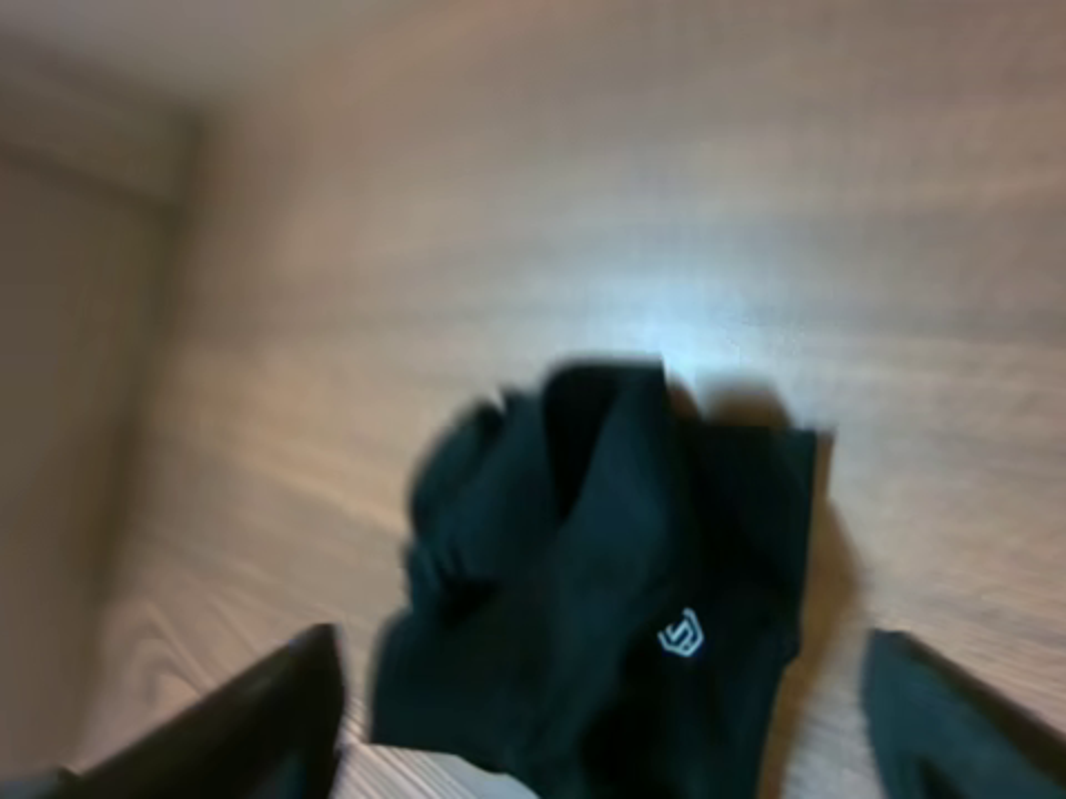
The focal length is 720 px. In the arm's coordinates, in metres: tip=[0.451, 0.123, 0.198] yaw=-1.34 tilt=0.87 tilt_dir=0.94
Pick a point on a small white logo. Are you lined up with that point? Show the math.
Small white logo: pixel (682, 635)
Spot straight below the gripper: (973, 583)
Offset right in the picture ≈ -0.090 m
Offset up in the picture ≈ -0.020 m
Picture right, in the arm's axes = (cos(yaw), sin(yaw)) = (cos(-1.34), sin(-1.34)) = (0.229, -0.973)
Picture up, in the arm's axes = (-sin(yaw), cos(yaw)) = (0.973, 0.229)
Move = offset right × picture right + offset up × picture up = -0.090 × (0.229, -0.973) + (-0.020) × (0.973, 0.229) = (-0.040, 0.083) m
New position = tip + move = (0.451, 0.123) + (-0.040, 0.083) = (0.411, 0.206) m
Distance to move = √((-0.040)² + 0.083²) = 0.092 m
Lined up (within 0.02 m)? 0.092 ≥ 0.02, so no
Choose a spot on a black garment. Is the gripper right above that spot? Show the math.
Black garment: pixel (609, 513)
Spot straight below the gripper: (973, 583)
Offset right in the picture ≈ -0.118 m
Offset up in the picture ≈ 0.025 m
Picture right, in the arm's axes = (cos(yaw), sin(yaw)) = (cos(-1.34), sin(-1.34)) = (0.229, -0.973)
Picture up, in the arm's axes = (-sin(yaw), cos(yaw)) = (0.973, 0.229)
Move = offset right × picture right + offset up × picture up = -0.118 × (0.229, -0.973) + 0.025 × (0.973, 0.229) = (-0.003, 0.121) m
New position = tip + move = (0.451, 0.123) + (-0.003, 0.121) = (0.448, 0.244) m
Distance to move = √((-0.003)² + 0.121²) = 0.121 m
Lined up (within 0.02 m)? 0.121 ≥ 0.02, so no
